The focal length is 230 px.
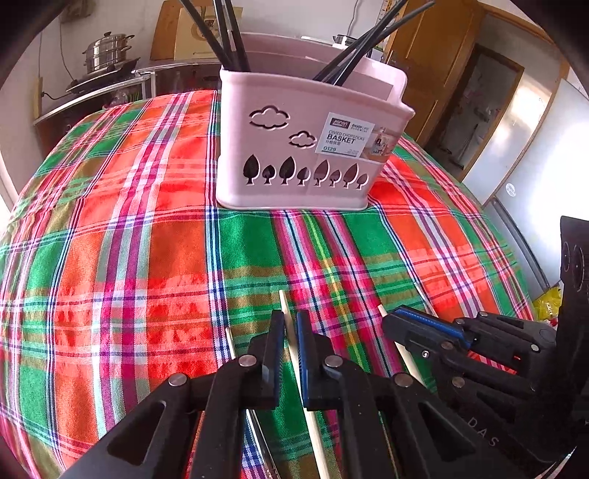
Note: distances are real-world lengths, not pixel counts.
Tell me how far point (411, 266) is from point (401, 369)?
93 mm

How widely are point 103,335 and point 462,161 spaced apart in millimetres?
4351

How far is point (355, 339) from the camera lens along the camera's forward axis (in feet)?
0.439

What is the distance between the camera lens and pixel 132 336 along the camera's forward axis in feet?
0.340

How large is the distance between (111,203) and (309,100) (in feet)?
0.593

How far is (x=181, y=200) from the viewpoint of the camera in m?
0.167

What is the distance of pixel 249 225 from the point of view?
16.7 centimetres

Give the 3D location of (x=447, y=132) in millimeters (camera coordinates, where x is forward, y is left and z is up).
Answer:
(2345, -2282, 1845)

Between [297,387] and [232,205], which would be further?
[232,205]

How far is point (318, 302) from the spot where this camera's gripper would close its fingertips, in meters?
0.024

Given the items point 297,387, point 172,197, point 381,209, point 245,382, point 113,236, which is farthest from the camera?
point 381,209

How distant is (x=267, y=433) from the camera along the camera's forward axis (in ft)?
0.306

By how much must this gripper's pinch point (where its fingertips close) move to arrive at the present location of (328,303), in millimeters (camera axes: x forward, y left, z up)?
(15, -24, 5)

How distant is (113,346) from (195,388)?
0.257 feet

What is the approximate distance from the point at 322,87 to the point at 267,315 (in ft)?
0.475

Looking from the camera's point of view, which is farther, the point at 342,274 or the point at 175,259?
the point at 342,274

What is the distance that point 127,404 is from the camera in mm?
80

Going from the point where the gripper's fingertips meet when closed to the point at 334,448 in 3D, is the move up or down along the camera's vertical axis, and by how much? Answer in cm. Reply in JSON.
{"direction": "down", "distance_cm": 7.3}

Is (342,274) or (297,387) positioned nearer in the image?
(297,387)

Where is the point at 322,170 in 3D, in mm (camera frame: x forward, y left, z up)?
(171, -25, 70)

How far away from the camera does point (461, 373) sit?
0.251 feet

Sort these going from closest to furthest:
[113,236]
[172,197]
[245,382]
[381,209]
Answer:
1. [245,382]
2. [113,236]
3. [172,197]
4. [381,209]

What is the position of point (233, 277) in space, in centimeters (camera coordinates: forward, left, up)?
(14.1, 3.7, -1.2)

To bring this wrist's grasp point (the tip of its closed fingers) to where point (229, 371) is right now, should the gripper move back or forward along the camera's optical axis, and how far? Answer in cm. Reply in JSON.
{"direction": "back", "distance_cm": 6.0}

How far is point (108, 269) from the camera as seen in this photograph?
0.120m

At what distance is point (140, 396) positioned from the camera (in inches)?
3.40

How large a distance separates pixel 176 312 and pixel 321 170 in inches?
5.77
